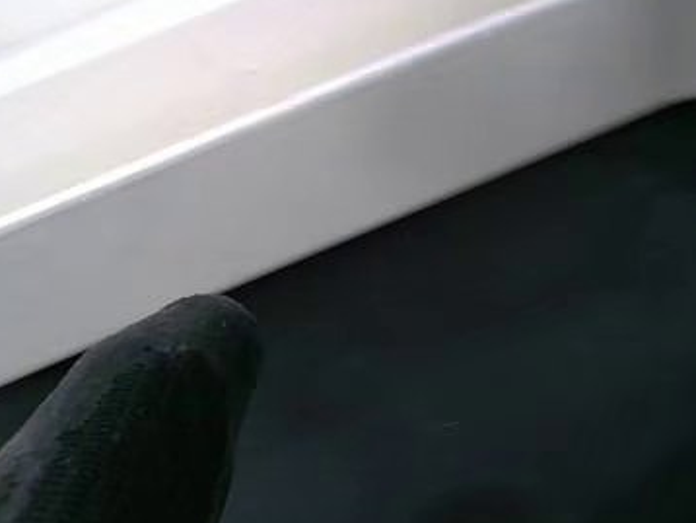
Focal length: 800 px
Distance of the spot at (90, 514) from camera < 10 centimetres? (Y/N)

Y

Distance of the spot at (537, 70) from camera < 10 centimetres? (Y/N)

N

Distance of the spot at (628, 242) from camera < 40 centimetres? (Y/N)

Y

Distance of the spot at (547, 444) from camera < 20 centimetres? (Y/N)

Y

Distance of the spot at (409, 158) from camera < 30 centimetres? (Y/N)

Y

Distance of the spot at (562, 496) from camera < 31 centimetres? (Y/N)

Y

